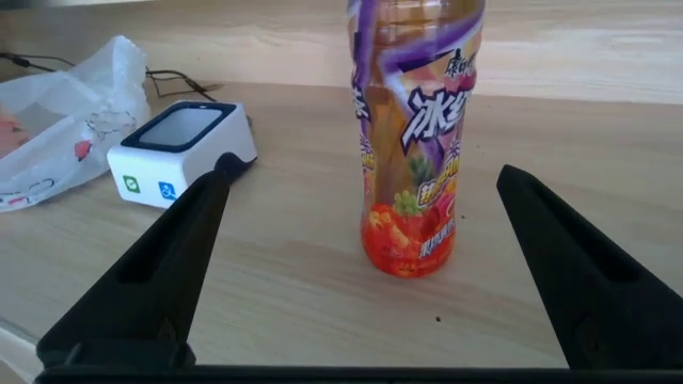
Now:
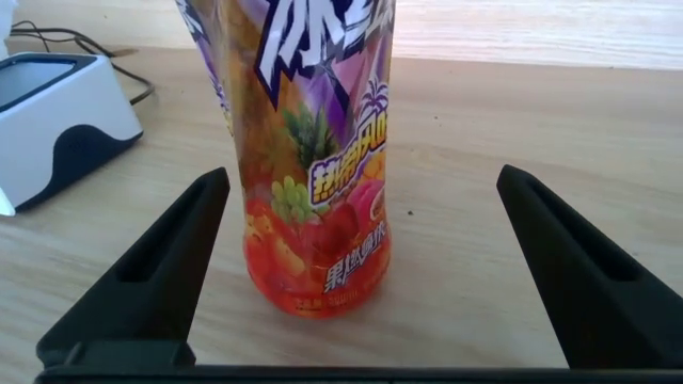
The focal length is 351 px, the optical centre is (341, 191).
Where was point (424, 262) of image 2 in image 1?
[474, 248]
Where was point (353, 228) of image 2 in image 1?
[437, 221]
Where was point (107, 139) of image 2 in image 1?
[239, 162]
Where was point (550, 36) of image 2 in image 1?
[573, 77]
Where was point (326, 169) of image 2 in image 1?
[428, 186]
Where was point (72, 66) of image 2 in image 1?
[221, 112]
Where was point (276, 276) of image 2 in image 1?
[389, 248]
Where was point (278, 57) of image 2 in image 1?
[412, 133]
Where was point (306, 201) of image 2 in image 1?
[415, 203]
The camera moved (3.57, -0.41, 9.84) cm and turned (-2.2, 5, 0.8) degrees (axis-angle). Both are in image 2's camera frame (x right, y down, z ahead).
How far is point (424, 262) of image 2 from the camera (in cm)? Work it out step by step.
In image 1: (474, 248)
Lens distortion: small
Without the rotation = (474, 248) rotated by (2.2, -5, -0.8) degrees = (440, 231)
Shift in y = 231 − 262 = -31 px
Pixels from centre = 231 − 191 = 40 px
Depth = (focal length × move down − pixels from centre × move ahead) / shift = (351 × (-0.41) − 40 × 9.84) / (-31) = (-143.91 − 393.6) / (-31) = -537.51 / (-31) = 17.3 cm
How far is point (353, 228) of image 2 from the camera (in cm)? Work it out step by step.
In image 1: (437, 221)
Lens distortion: small
Without the rotation = (437, 221) rotated by (2.2, -5, -0.8) degrees = (405, 206)
Shift in x = 405 − 353 = 52 px
Pixels from centre = 405 − 341 = 64 px
Depth = (focal length × move right − pixels from centre × move ahead) / shift = (351 × 3.57 − 64 × 9.84) / 52 = (1253.07 − 629.76) / 52 = 623.31 / 52 = 12.0 cm
